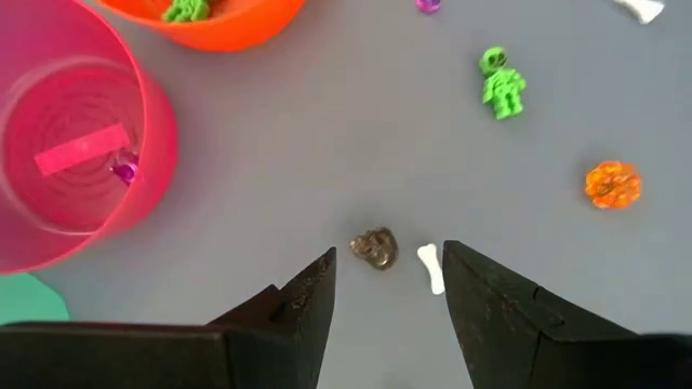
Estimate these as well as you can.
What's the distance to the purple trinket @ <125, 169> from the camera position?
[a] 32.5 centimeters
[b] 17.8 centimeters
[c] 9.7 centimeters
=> b
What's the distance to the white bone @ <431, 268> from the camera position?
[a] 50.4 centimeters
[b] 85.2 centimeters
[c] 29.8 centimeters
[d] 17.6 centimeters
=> d
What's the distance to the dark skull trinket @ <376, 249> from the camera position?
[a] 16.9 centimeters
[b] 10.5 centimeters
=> a
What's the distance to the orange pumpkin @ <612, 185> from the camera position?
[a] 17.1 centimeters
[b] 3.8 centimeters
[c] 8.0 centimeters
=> a
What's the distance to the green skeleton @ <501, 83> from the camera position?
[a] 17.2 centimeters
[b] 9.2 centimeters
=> a
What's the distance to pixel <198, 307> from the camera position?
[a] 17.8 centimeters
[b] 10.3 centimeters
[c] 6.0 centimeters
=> a
